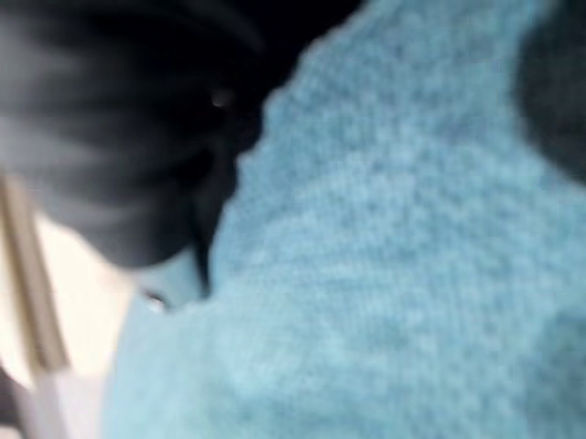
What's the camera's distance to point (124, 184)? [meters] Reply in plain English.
From the viewpoint of this photo, point (124, 184) is 0.062 m away.
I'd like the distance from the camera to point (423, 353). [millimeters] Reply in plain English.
Point (423, 353) is at a depth of 79 mm.
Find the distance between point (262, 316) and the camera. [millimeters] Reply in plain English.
The camera sees point (262, 316) at a depth of 97 mm.
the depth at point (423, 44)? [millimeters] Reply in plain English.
The depth of point (423, 44) is 77 mm.
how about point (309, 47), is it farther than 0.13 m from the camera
nope
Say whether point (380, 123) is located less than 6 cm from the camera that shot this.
nope
